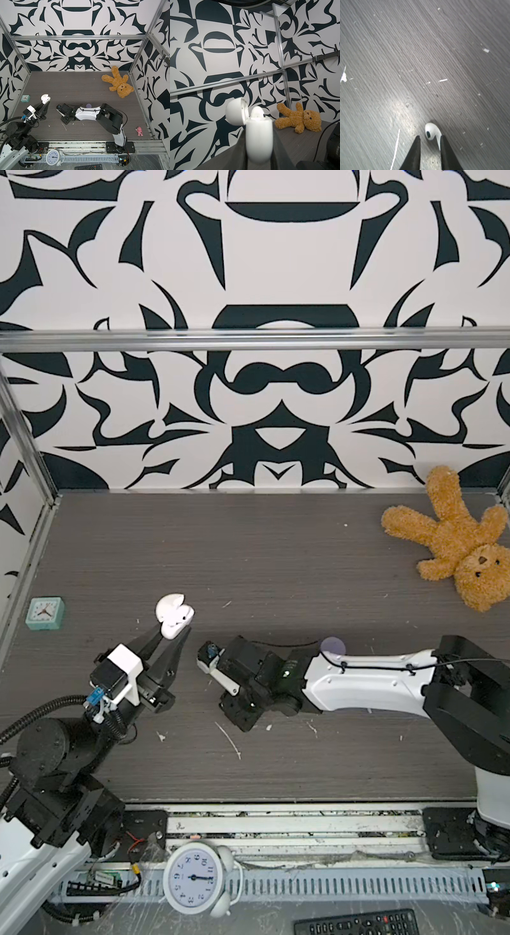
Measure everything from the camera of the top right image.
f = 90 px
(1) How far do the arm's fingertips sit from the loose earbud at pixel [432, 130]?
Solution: 0.014 meters
